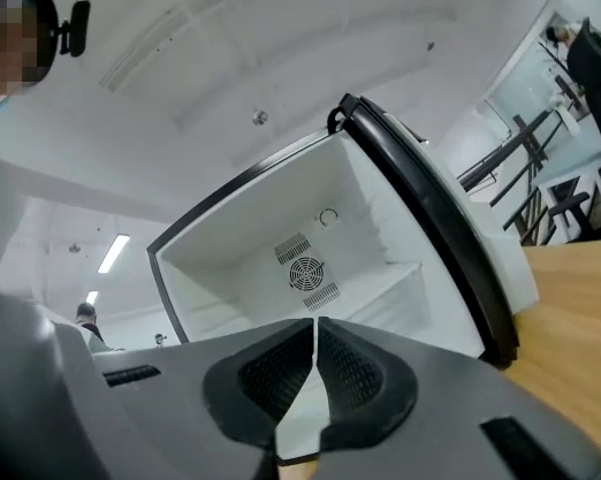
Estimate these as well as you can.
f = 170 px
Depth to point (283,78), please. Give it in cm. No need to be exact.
About 186cm from the camera.
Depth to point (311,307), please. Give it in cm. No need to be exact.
About 40cm from the camera.
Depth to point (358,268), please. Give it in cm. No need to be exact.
About 39cm from the camera.
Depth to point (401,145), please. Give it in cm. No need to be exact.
About 18cm from the camera.
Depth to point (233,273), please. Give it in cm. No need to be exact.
About 43cm from the camera.
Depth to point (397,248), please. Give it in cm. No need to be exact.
About 27cm from the camera.
